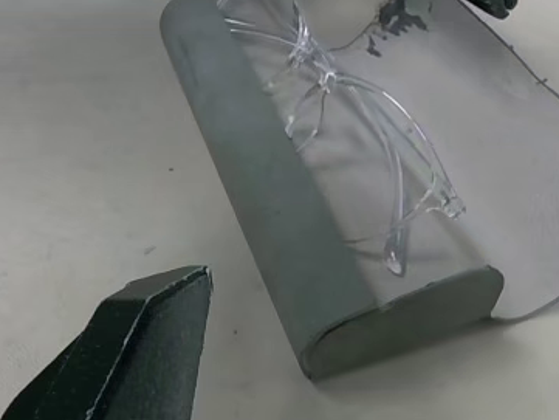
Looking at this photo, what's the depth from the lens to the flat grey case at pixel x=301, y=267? Depth: 15.7 centimeters.
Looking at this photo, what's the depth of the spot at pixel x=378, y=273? Depth: 15.6 centimeters.
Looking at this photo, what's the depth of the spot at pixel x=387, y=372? Depth: 15.5 centimeters.
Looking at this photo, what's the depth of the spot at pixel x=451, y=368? Depth: 15.7 centimeters.
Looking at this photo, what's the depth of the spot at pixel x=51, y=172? Depth: 18.7 centimeters.
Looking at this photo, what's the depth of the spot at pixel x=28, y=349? Depth: 14.9 centimeters.
